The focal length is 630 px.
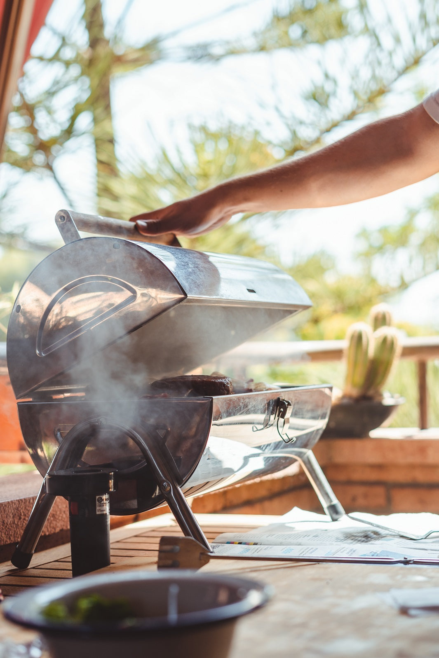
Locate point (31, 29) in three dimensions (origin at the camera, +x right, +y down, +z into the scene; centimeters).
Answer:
(-62, -99, 210)

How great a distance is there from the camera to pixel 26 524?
4.22 feet

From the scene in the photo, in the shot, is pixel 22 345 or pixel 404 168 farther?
pixel 404 168

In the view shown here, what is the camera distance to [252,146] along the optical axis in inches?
146

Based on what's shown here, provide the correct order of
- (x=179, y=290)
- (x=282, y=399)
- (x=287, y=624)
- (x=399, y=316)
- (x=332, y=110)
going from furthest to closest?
(x=399, y=316) > (x=332, y=110) > (x=282, y=399) > (x=179, y=290) > (x=287, y=624)

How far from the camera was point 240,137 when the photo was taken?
3717 millimetres

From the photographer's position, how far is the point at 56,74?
3.11 meters

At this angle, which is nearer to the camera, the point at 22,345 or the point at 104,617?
the point at 104,617

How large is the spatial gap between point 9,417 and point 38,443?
0.81 metres

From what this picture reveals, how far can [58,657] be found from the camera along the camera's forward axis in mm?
552

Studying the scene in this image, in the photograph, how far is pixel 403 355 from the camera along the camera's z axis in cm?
296

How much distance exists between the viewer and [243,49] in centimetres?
408

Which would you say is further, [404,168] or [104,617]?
[404,168]

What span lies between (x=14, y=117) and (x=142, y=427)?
2483mm

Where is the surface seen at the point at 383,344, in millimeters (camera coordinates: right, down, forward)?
(682, 63, 2641)

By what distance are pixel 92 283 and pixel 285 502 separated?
157 centimetres

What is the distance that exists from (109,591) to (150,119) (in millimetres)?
3304

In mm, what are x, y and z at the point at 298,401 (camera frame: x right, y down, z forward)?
(188, 174, 1513)

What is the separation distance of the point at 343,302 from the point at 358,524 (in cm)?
567

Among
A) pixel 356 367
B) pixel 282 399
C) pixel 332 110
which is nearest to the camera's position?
pixel 282 399

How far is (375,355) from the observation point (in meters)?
2.66

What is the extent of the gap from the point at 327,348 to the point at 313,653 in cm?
253

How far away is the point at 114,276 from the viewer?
1210mm
